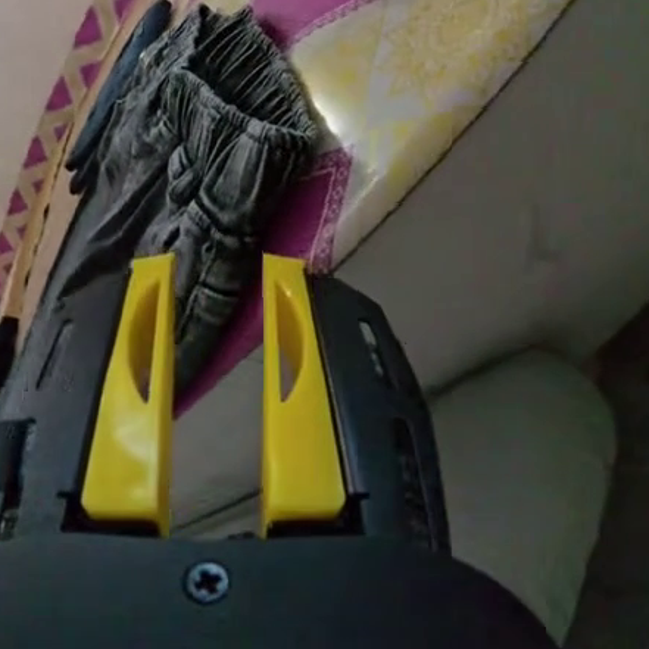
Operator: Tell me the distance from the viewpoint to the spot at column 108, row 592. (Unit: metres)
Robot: 0.044 metres
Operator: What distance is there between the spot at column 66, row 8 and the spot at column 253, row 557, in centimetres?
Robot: 247.9 centimetres
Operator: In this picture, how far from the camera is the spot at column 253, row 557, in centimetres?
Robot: 5.2 centimetres
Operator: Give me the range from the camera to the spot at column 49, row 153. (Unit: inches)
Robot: 79.4 inches
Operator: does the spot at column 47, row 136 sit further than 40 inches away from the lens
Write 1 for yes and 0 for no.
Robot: 1
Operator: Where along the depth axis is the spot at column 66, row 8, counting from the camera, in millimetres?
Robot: 1428 millimetres
